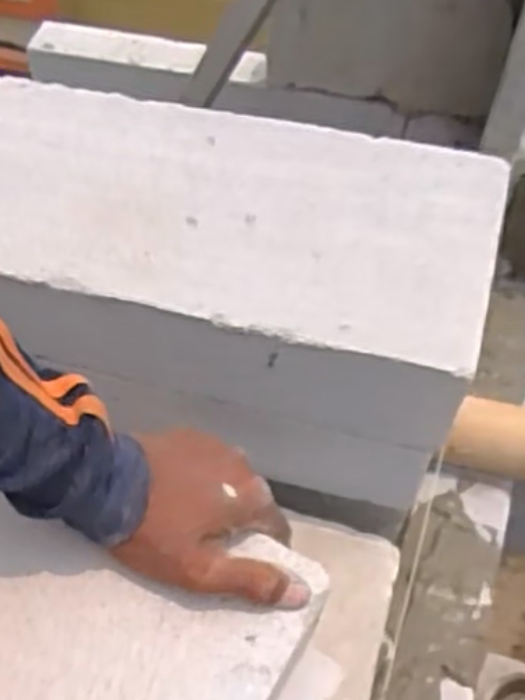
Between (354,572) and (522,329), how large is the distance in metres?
0.554

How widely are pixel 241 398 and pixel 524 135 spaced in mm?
577

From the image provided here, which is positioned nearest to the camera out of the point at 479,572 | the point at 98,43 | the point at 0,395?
the point at 0,395

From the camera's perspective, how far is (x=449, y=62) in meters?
1.314

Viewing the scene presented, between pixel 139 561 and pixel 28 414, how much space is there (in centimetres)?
10.7

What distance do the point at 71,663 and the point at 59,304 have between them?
0.878 ft

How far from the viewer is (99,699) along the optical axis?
0.444 m

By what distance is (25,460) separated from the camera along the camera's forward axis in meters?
0.415

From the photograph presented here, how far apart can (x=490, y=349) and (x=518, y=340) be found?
0.145 ft

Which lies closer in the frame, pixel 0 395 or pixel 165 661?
pixel 0 395

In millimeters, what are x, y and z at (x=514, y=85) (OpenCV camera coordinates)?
(255, -265, 1000)

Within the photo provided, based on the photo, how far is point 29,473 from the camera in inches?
16.41

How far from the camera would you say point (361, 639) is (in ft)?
2.195

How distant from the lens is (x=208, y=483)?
1.603 feet

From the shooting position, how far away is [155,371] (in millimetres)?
669

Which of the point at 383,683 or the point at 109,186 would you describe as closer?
the point at 109,186

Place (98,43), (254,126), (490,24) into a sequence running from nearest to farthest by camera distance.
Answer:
(254,126) → (490,24) → (98,43)

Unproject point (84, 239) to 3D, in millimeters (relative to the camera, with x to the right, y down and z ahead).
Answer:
(-126, -77, 636)

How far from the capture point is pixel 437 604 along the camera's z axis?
91.9cm

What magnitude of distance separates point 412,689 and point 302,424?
34.5 centimetres

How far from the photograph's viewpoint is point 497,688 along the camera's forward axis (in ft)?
8.850

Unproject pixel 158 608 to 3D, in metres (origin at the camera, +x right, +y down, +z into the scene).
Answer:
(-0.057, 0.141, 0.475)
